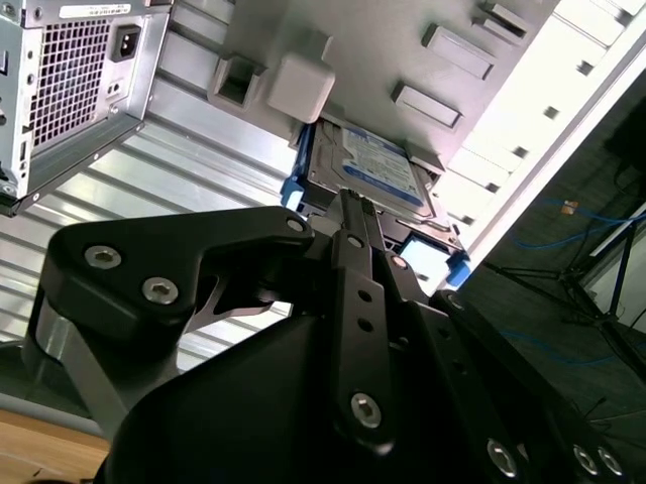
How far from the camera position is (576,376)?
168.2 centimetres

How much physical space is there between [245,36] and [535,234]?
131.2 cm

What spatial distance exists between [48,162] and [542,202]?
1.372 meters

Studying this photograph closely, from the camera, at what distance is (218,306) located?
106mm

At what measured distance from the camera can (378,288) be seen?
101mm

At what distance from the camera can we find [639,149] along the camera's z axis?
118.3 cm

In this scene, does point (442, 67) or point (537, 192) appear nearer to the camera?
point (442, 67)

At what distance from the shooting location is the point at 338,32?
1.013 ft

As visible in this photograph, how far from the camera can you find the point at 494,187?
380 millimetres

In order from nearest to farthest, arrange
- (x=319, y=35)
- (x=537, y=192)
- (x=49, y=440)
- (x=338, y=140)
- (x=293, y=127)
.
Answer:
(x=338, y=140), (x=319, y=35), (x=293, y=127), (x=537, y=192), (x=49, y=440)

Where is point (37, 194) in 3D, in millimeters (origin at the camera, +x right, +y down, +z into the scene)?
(-164, -26, 228)

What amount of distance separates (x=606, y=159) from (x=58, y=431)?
5.267 ft

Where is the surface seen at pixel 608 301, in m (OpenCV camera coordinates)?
(0.943, 0.205, 1.301)

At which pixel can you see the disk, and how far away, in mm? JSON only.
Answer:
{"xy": [379, 165], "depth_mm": 280}

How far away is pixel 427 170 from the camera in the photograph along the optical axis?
332 mm

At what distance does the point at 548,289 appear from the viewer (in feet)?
4.720

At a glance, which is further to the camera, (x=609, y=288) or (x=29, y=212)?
(x=609, y=288)

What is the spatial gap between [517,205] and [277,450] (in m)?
0.387
